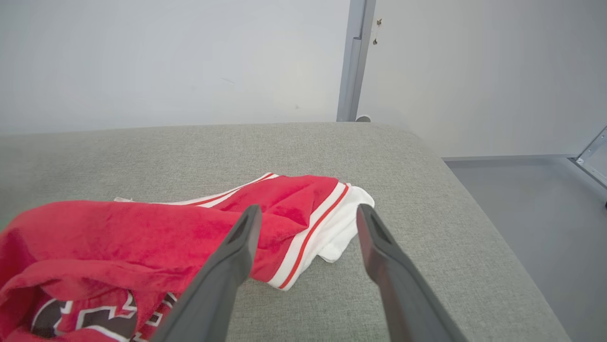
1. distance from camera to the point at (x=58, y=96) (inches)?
Depth: 18.9 inches.
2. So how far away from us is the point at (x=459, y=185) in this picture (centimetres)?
Its depth is about 31.2 centimetres.
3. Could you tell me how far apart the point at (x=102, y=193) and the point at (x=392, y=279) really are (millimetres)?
Estimated: 315 millimetres.
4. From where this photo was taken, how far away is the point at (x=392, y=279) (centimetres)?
It's roughly 7.0 centimetres from the lens.
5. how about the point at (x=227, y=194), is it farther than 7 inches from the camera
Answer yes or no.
Yes
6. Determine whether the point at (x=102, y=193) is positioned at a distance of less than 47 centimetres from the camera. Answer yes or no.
Yes
